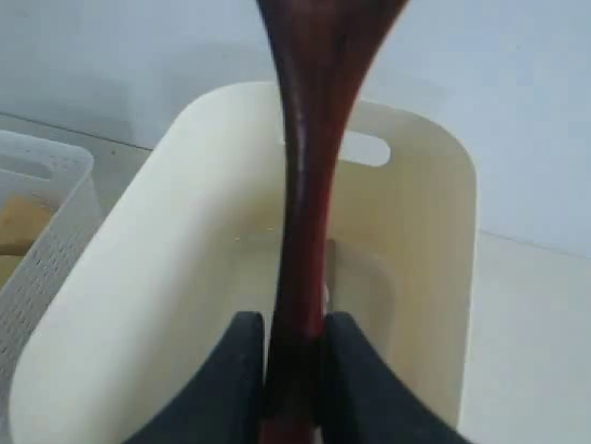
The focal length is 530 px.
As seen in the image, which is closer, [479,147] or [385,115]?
[385,115]

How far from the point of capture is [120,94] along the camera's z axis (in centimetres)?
45.3

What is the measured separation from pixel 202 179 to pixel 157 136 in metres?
0.150

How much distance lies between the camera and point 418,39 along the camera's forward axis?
32.4cm

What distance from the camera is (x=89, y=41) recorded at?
0.415m

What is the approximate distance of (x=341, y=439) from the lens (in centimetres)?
8.8

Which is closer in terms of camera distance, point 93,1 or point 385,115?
point 385,115

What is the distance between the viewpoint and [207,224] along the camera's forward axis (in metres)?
0.382

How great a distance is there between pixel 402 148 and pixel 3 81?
14.91 inches

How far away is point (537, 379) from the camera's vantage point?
368 mm

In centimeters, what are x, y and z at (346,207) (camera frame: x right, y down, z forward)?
(3.8, -1.1, 39.9)

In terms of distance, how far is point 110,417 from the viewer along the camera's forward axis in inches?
11.18

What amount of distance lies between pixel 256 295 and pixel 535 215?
0.221 metres

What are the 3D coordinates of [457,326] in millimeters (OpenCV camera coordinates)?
(73, 47, 243)

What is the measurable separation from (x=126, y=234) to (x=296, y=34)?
22.1cm

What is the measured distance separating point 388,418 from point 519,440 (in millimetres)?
317

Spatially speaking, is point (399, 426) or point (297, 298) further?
point (297, 298)

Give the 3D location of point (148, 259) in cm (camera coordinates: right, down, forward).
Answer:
(-8.6, 2.2, 31.2)

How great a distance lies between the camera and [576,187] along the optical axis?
0.378m

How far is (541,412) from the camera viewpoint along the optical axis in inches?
14.00

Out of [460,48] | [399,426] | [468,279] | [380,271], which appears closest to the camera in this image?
[399,426]

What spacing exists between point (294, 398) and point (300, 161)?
0.147ft

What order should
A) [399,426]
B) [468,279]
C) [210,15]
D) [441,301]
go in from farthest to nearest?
[210,15] > [441,301] > [468,279] > [399,426]
